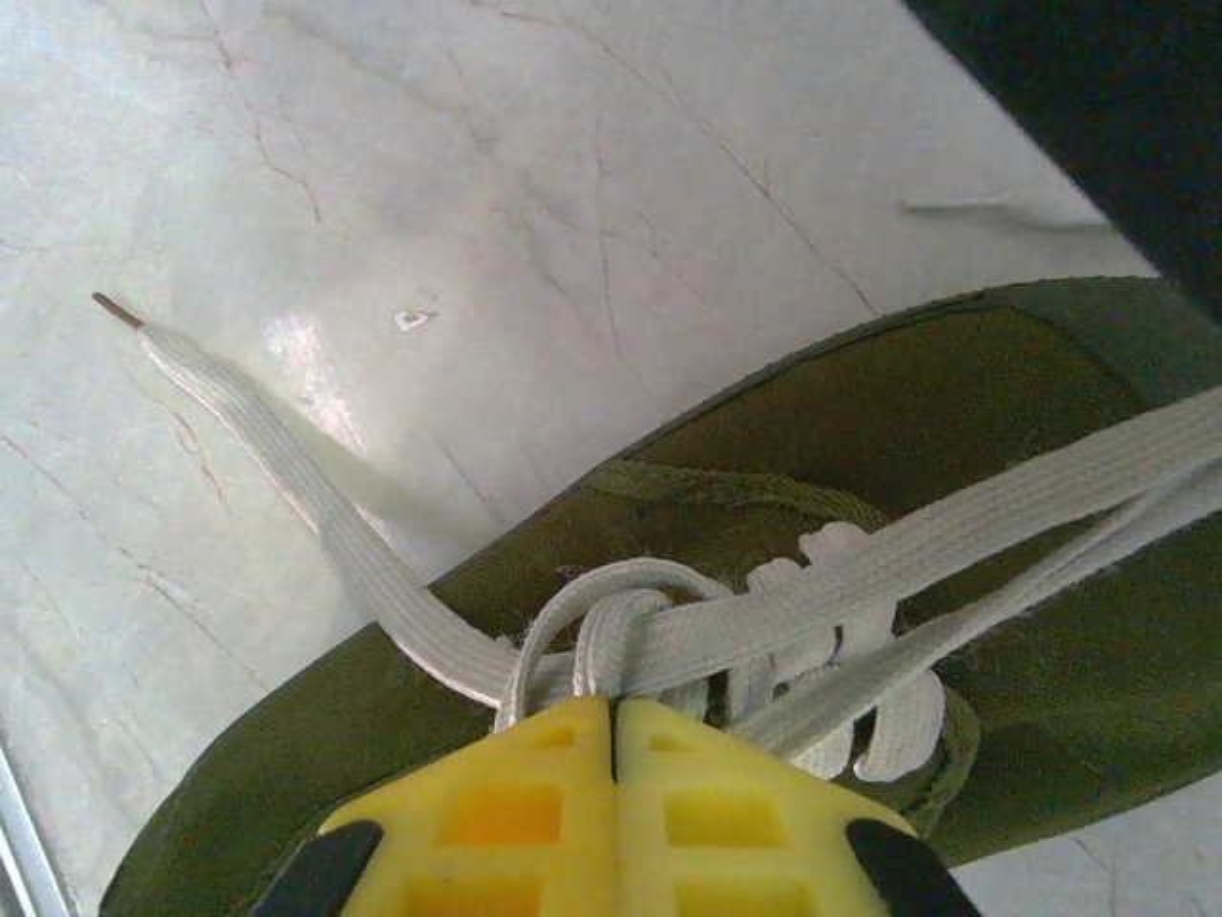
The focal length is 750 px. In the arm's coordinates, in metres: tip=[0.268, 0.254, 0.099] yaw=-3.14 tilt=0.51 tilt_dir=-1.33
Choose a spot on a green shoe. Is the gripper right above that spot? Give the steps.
Green shoe: pixel (1079, 711)
Where the gripper would land: (660, 620)
Error right in the image ≈ 0.081 m
Error up in the image ≈ -0.012 m
Image right, in the arm's axes = (cos(yaw), sin(yaw)) = (cos(-3.14), sin(-3.14)) = (-1.000, -0.002)
Image up, in the arm's axes = (-sin(yaw), cos(yaw)) = (0.002, -1.000)
Move = error right × image right + error up × image up = 0.081 × (-1.000, -0.002) + (-0.012) × (0.002, -1.000) = (-0.081, 0.012) m
Goal = tip + move = (0.268, 0.254) + (-0.081, 0.012) = (0.187, 0.266) m
Distance to move = √((-0.081)² + 0.012²) = 0.082 m
Lined up (within 0.02 m)? 0.082 ≥ 0.02, so no
